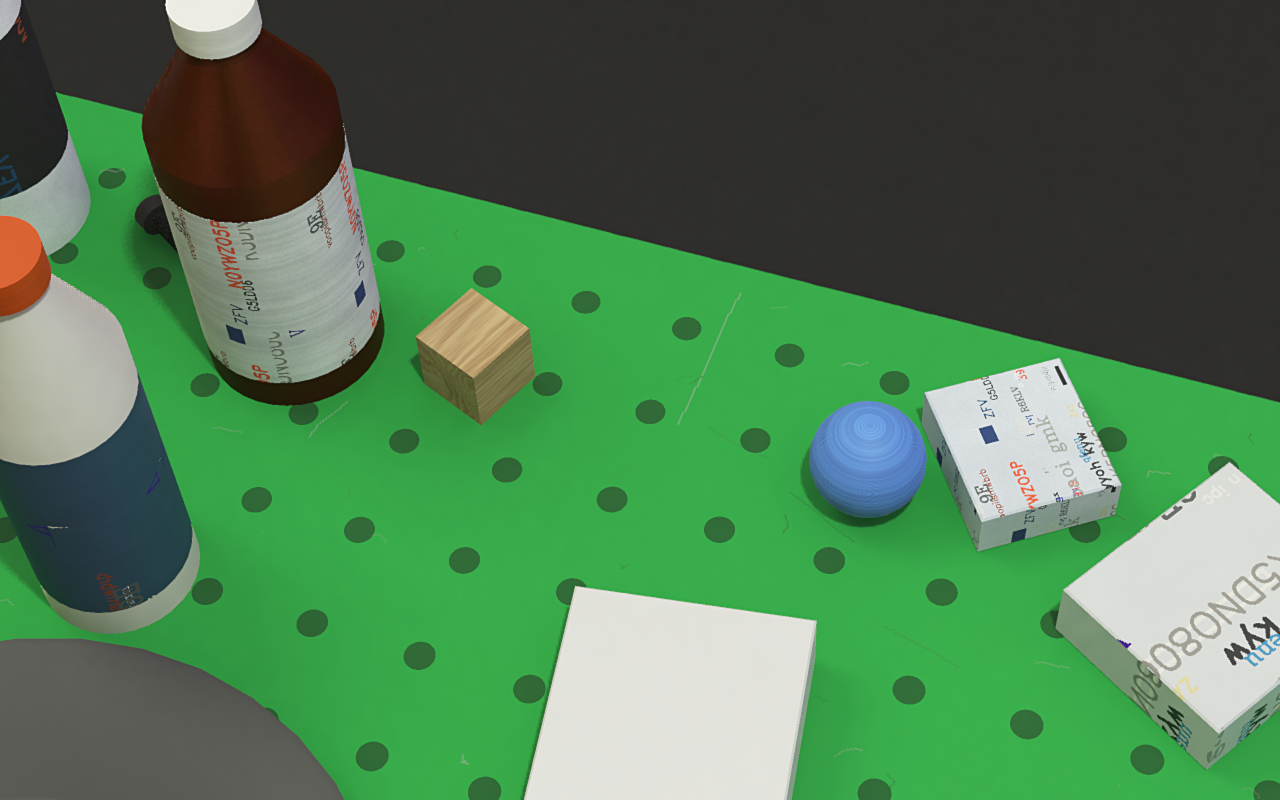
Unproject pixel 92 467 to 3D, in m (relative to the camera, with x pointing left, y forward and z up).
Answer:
(0.181, 0.782, -0.022)

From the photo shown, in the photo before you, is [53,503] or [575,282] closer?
[53,503]

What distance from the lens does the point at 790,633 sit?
817 mm

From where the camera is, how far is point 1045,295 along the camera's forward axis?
5.682 ft

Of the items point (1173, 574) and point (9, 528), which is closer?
point (1173, 574)

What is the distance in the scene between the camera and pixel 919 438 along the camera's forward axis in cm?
85.9

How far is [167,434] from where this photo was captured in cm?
91.3

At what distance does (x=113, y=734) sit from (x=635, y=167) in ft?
3.460

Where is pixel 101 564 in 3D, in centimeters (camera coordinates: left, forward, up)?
(18.8, 82.4, -5.7)

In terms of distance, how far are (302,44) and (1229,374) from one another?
777 mm

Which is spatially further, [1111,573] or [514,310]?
[514,310]

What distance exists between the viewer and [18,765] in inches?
32.41

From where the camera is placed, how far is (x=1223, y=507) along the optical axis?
841mm

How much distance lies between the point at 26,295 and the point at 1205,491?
413 millimetres

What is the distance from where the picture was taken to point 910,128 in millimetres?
1833

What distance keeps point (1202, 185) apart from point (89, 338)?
1200mm

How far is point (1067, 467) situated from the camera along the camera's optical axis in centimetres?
86.1
